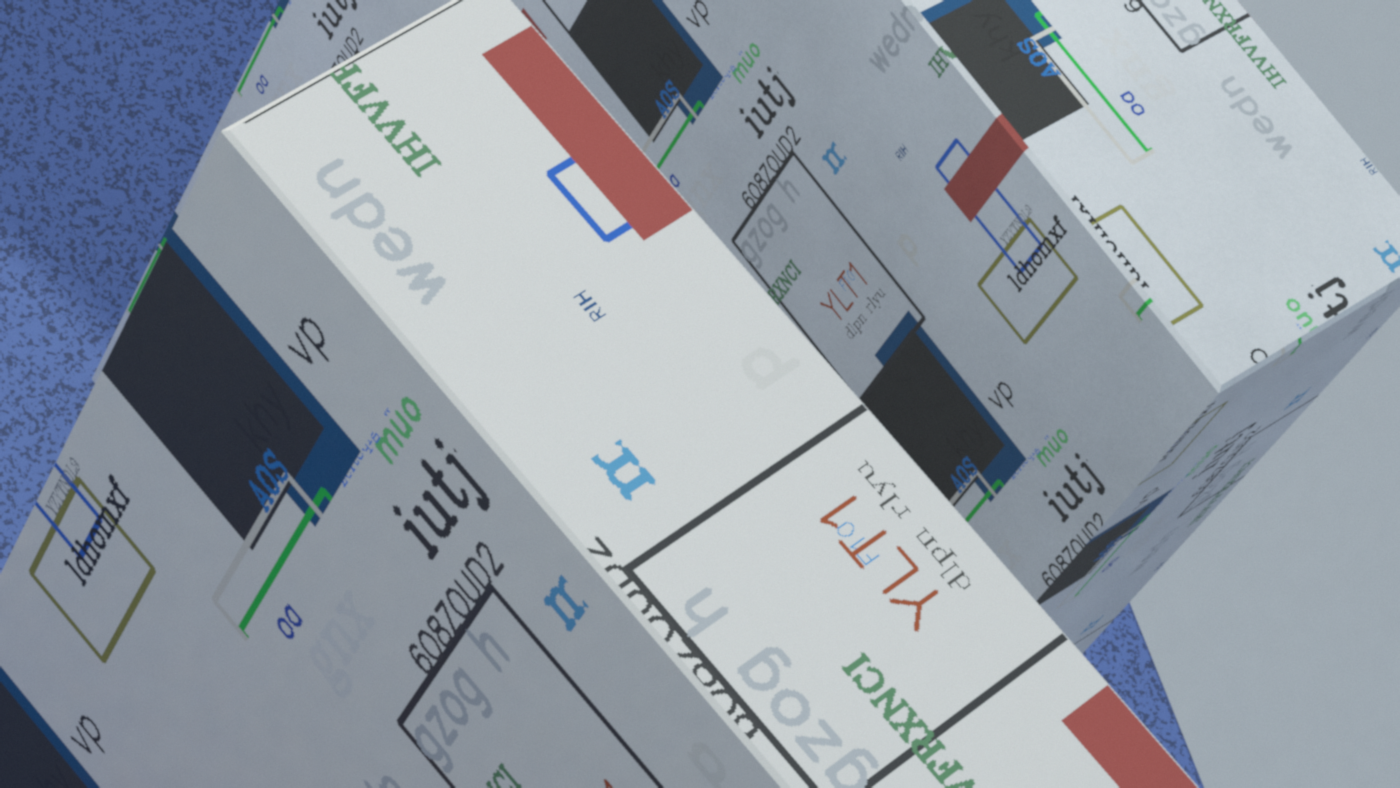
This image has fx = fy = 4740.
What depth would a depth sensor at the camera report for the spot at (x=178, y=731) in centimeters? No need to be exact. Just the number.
80
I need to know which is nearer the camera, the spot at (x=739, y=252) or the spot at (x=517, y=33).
spot at (x=517, y=33)
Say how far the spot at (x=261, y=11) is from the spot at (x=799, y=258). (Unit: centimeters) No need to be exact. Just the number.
31
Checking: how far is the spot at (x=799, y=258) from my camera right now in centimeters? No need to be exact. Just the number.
83
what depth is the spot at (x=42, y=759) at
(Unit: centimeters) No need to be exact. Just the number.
84
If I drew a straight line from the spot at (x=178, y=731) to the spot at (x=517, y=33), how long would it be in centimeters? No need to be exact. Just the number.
14
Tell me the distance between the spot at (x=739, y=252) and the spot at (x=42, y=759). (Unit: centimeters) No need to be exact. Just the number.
15
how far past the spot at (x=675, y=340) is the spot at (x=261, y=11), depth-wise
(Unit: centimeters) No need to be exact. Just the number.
39
